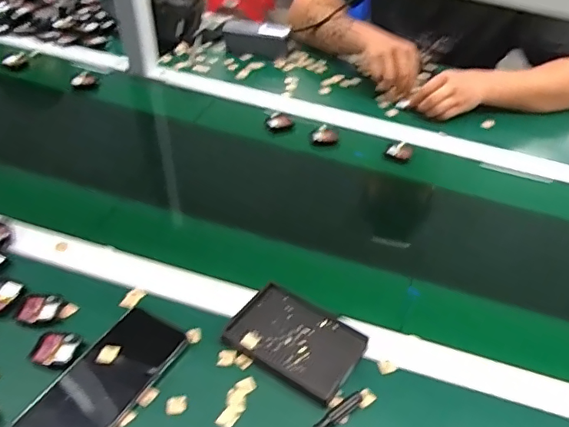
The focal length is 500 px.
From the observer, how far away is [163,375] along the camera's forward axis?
51.3 cm

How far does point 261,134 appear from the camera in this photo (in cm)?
91.1

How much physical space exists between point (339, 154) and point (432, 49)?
0.428 meters

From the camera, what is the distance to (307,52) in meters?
1.062

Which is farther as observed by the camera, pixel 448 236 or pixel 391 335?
pixel 448 236

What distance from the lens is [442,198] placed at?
119.6 centimetres

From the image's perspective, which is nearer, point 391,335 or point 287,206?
point 391,335

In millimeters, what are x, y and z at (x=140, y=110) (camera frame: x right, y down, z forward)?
(-275, -197, 1034)

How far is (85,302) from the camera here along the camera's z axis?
1.936 ft

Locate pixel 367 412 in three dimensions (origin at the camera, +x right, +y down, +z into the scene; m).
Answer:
(0.086, 0.201, 0.481)

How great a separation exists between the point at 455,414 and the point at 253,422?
0.206m

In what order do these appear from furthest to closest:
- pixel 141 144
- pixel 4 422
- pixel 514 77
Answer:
1. pixel 141 144
2. pixel 514 77
3. pixel 4 422

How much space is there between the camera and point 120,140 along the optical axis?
42.35 inches

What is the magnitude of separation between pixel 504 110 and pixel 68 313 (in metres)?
0.842

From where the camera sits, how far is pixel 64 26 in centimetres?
108.2

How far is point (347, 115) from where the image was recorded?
2.832ft

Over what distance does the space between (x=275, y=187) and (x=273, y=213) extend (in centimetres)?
6.0

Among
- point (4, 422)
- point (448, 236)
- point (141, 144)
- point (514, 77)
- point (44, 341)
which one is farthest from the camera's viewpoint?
point (448, 236)

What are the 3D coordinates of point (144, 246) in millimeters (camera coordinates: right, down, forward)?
(-280, 73, 1057)

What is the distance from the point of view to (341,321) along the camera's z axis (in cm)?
55.7

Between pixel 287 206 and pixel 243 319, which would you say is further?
pixel 287 206

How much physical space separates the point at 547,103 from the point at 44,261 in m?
0.913

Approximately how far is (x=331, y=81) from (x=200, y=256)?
0.478 metres
